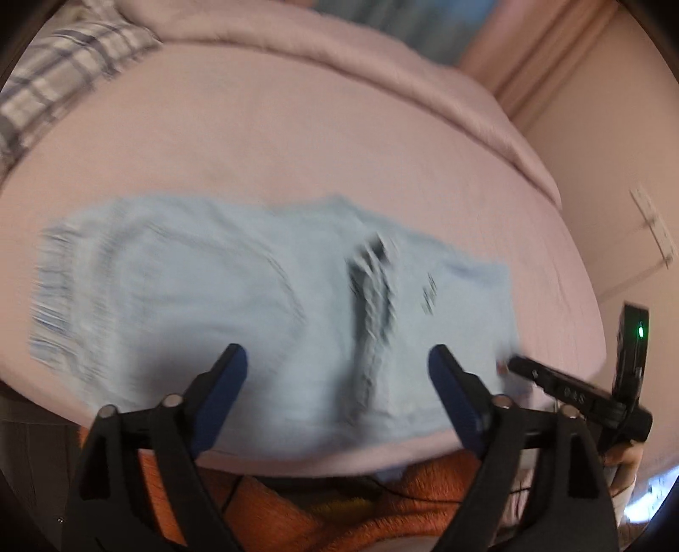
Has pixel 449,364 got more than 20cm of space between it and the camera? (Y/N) N
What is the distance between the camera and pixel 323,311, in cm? 17.9cm
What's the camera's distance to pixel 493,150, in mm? 660mm
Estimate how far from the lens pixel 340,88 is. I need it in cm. 41.5cm
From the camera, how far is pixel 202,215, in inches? 6.5in
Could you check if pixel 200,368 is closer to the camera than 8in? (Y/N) Y
